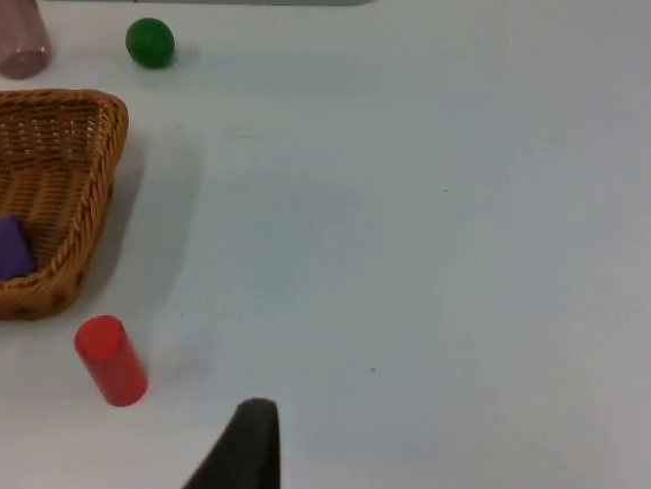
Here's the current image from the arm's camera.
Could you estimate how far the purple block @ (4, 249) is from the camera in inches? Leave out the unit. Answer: 19.1
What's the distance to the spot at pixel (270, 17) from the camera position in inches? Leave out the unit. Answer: 28.6
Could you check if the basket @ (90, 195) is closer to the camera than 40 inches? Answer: Yes.
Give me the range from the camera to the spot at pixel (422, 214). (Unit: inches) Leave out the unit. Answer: 21.1
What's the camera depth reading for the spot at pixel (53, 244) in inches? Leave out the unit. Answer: 20.4
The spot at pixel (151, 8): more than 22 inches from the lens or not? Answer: Yes.
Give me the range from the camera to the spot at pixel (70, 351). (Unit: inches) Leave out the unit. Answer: 18.3
